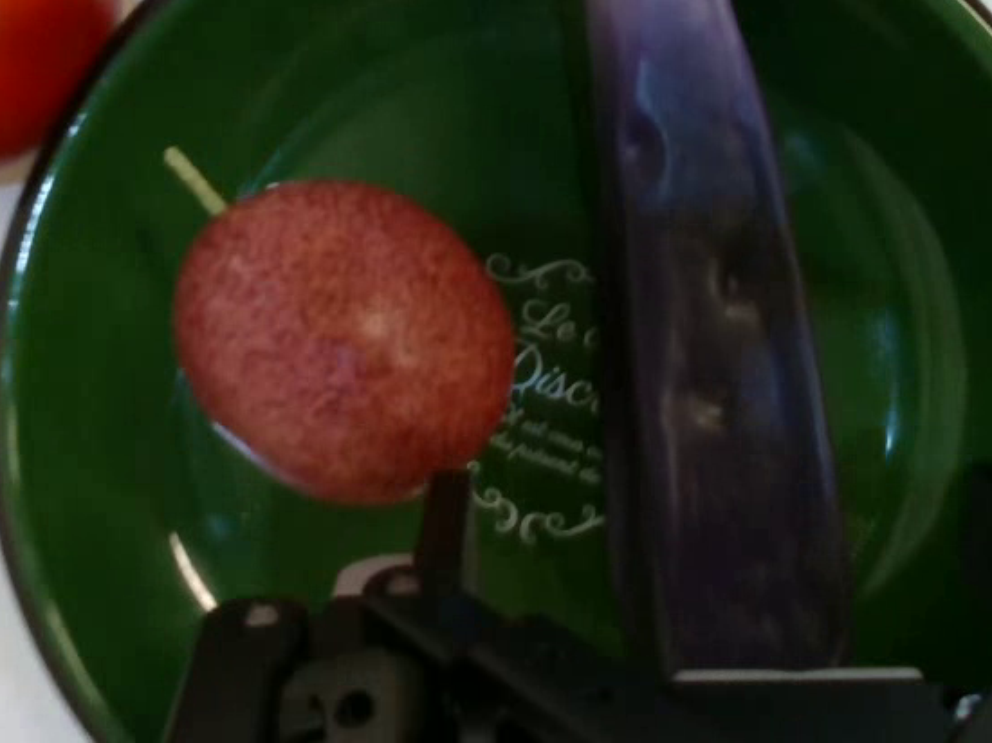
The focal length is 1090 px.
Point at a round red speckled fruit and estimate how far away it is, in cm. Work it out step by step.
Location: (347, 339)
Edges: (210, 223), (481, 449)
Apparent size = sqrt((481 - 210)**2 + (449 - 223)**2) = 353 px
True size ~ 6.6 cm
Depth = focal length * true size / apparent size = 1090 * 6.6 / 353 = 20.4 cm
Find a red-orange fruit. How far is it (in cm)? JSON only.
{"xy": [6, 24], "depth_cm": 20.5}
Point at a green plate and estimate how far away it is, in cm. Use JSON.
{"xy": [132, 473], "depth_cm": 24.0}
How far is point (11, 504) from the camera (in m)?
0.222
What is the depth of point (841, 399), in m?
0.241
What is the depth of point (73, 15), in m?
0.215
